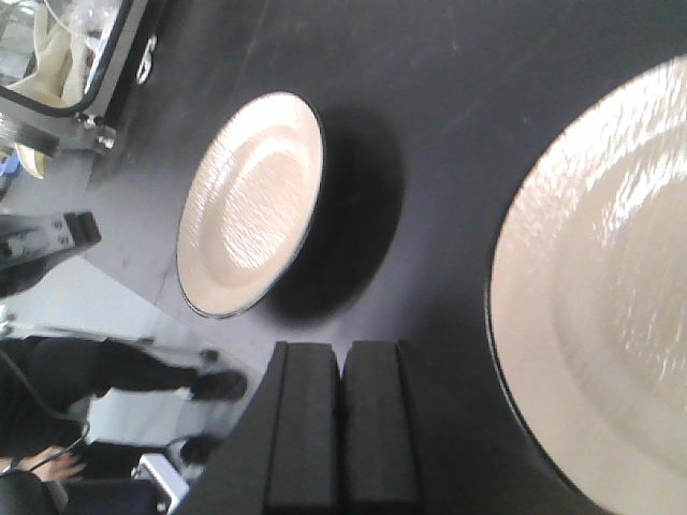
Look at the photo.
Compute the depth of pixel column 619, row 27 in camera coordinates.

13.4 inches.

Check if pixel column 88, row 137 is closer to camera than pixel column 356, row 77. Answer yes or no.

No.

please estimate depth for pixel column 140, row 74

37.4 inches.

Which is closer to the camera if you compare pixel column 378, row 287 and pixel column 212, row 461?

Pixel column 212, row 461.

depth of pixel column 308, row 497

2.8 inches.

